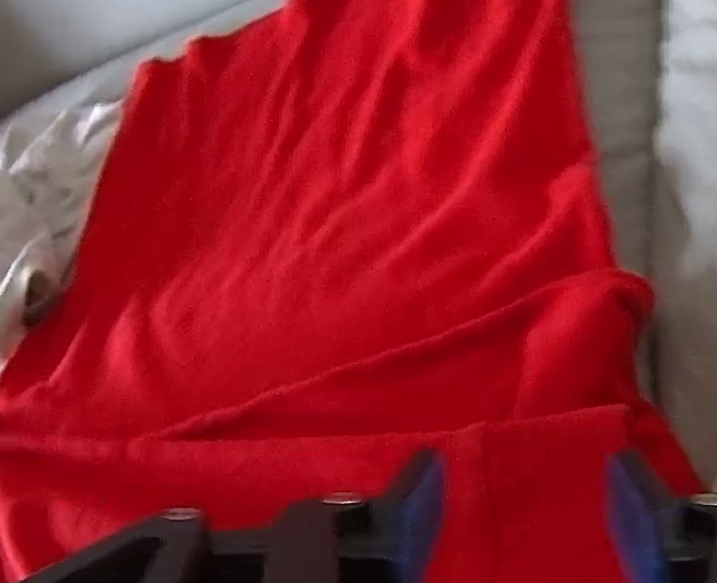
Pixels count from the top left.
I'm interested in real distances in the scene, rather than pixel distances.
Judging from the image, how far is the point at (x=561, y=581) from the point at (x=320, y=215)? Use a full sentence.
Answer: The distance from the point at (x=561, y=581) to the point at (x=320, y=215) is 24.2 cm.
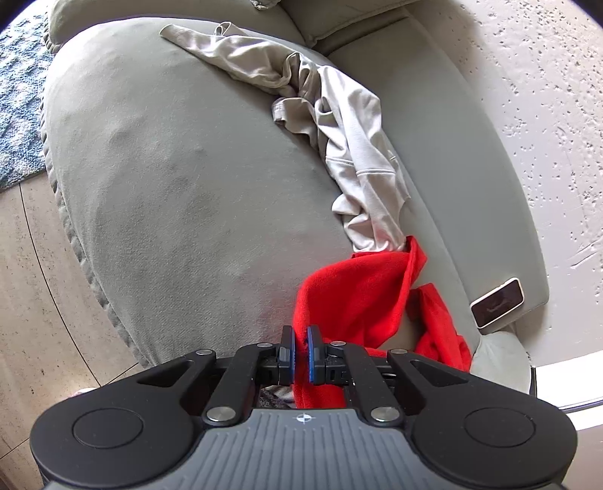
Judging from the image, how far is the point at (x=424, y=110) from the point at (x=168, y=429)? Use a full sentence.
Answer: The distance from the point at (x=424, y=110) to the point at (x=168, y=429) is 73.6 cm.
